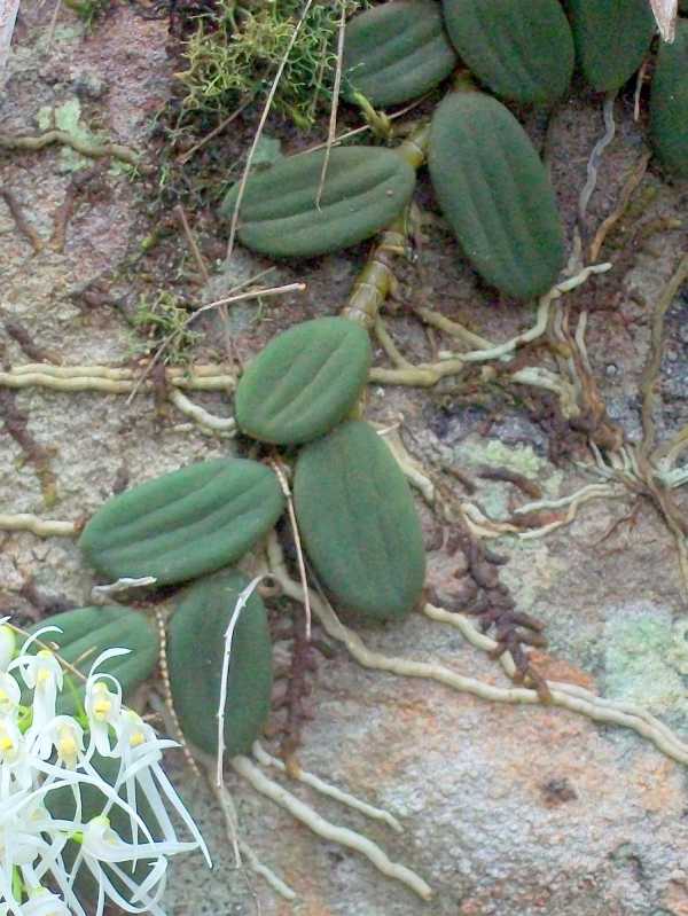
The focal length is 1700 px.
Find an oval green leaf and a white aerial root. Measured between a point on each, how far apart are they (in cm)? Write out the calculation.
Oval green leaf: pixel (185, 521), depth ≈ 23.0 cm
White aerial root: pixel (328, 827), depth ≈ 23.1 cm
Offset in the image plane ≈ 4.6 cm
Depth offset = 23.1 - 23.0 = 0.1 cm
Total distance = √(offset in the image plane² + depth offset²) = √(4.6² + 0.1²) = 4.6 cm
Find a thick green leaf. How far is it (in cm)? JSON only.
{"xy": [497, 195], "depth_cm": 24.6}
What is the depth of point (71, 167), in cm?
25.2
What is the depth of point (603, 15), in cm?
24.9
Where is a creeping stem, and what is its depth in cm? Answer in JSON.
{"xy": [385, 245], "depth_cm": 24.6}
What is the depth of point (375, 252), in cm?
24.7
